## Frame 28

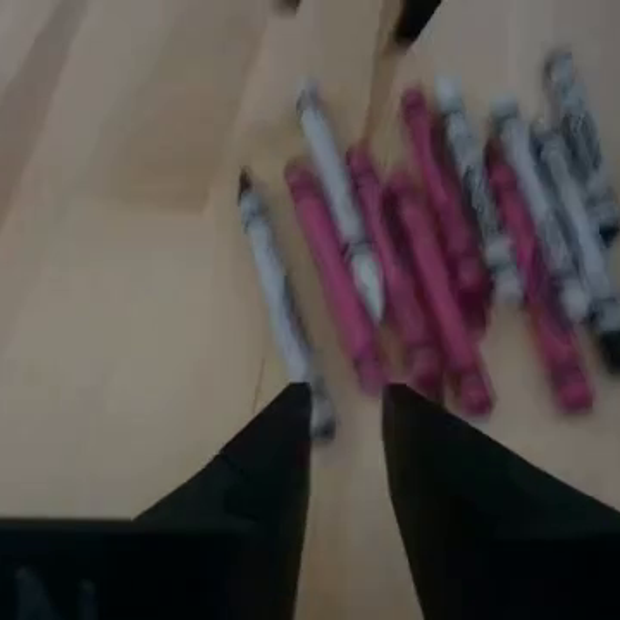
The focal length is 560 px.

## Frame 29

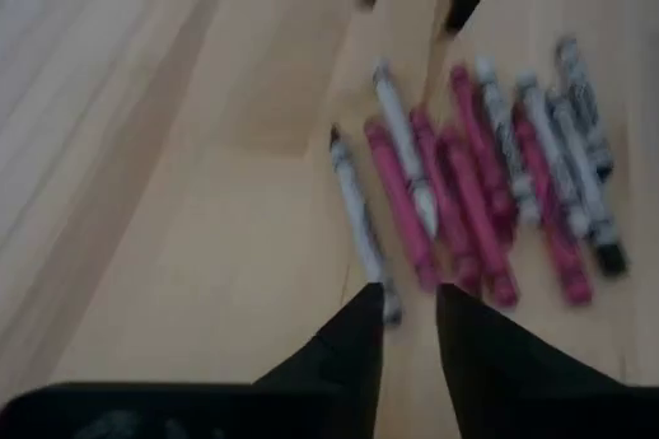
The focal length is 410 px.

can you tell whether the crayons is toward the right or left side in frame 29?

Right

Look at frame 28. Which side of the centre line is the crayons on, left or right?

Right

